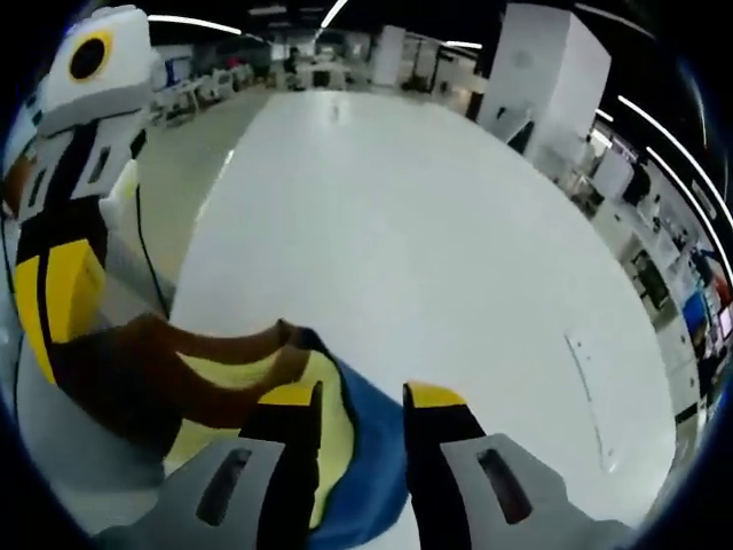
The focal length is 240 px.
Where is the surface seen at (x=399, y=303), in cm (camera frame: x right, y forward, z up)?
(4.6, 29.6, -3.3)

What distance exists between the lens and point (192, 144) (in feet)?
8.536

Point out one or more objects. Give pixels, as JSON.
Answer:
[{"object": "garment", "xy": [206, 371]}]

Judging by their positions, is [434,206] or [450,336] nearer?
[450,336]

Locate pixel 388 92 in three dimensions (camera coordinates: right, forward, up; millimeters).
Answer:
(737, 5251, 5052)

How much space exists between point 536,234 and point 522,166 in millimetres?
548

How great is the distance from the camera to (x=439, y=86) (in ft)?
17.444

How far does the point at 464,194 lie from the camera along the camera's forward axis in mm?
500

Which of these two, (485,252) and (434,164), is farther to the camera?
(434,164)

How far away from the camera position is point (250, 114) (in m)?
3.434

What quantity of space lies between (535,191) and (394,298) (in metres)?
0.702

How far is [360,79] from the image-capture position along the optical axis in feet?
16.501

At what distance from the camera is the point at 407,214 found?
413 mm

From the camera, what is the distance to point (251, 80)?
14.564 ft

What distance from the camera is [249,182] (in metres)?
0.431

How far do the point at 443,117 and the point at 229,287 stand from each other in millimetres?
1335

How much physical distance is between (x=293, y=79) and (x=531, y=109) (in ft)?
16.700
